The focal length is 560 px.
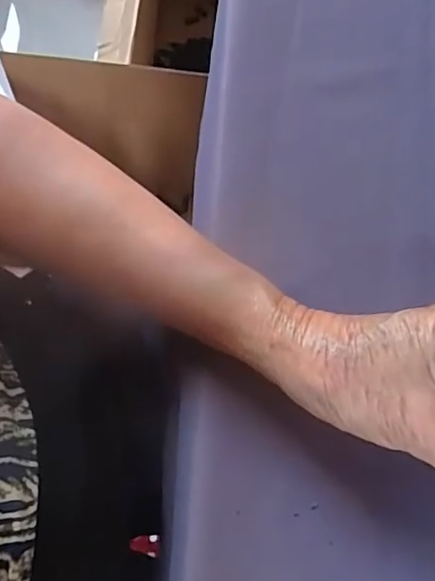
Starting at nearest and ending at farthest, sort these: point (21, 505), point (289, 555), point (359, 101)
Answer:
point (21, 505)
point (289, 555)
point (359, 101)

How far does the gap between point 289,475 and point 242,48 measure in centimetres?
27.0

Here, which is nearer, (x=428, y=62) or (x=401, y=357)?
(x=401, y=357)

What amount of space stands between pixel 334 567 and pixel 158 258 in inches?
7.05

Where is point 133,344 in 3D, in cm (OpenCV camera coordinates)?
(-6.2, 3.9, 40.8)

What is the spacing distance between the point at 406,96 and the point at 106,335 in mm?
260

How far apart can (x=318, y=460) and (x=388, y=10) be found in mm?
299

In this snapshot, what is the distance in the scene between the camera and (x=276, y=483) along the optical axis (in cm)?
29.3

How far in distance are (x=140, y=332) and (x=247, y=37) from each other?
0.711 feet

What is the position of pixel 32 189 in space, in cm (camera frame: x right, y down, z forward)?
(-9.1, -5.0, 27.0)

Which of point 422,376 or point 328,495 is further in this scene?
point 328,495

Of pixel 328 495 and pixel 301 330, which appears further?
pixel 328 495

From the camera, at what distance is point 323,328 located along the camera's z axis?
0.245 m

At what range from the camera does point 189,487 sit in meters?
0.295

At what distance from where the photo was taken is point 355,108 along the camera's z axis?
35.8 centimetres

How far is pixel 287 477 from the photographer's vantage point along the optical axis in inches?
11.57

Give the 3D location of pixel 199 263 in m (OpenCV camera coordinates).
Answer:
(-0.009, -0.013, 0.263)

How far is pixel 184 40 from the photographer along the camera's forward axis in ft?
3.224

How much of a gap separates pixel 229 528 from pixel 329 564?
5.3cm

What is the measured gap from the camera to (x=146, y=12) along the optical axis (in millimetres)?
989

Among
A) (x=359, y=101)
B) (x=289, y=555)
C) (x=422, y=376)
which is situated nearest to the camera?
(x=422, y=376)

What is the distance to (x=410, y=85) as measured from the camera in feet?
1.208

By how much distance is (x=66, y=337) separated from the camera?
40.3 centimetres
